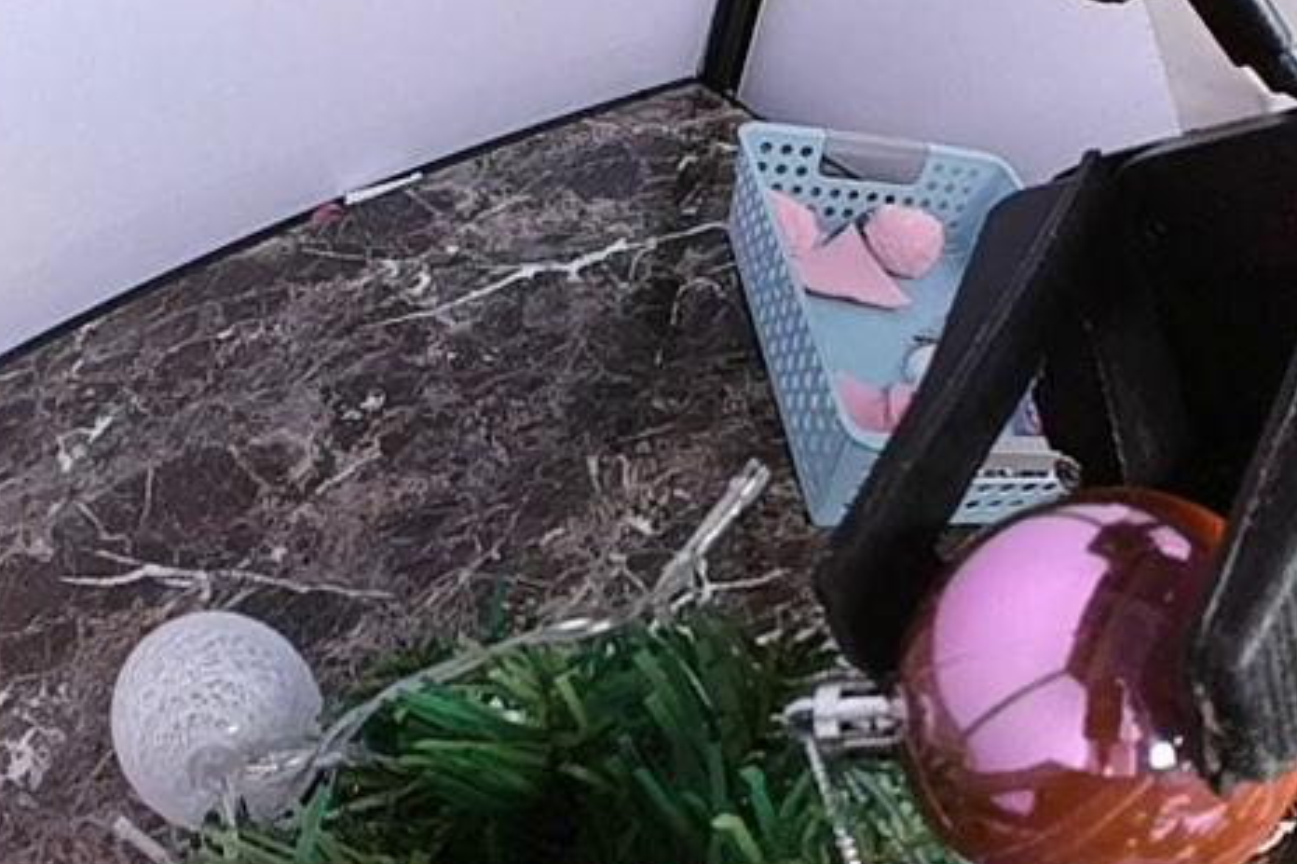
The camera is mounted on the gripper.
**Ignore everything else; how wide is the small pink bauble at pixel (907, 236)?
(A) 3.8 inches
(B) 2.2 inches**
B

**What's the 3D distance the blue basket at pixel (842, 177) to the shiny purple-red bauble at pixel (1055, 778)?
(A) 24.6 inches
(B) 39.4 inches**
A

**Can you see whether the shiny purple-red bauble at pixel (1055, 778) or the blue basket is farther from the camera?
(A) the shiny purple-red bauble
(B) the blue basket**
B

